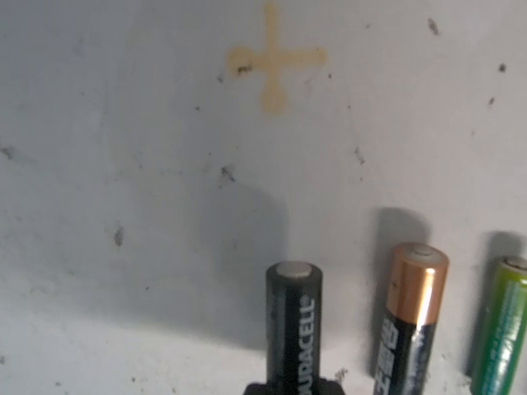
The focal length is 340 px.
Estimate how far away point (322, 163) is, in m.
0.091
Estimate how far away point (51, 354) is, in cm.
11.2
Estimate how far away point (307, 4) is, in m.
0.080
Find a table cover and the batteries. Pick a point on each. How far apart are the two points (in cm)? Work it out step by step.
Table cover: pixel (80, 78), depth ≈ 8.7 cm
Batteries: pixel (411, 330), depth ≈ 9.0 cm
Gap across the image ≈ 10.5 cm
Depth gap = 9.0 − 8.7 = 0.3 cm
Straight-line distance = √(gap across the image² + depth gap²) = √(10.5² + 0.3²) = 10.5 cm
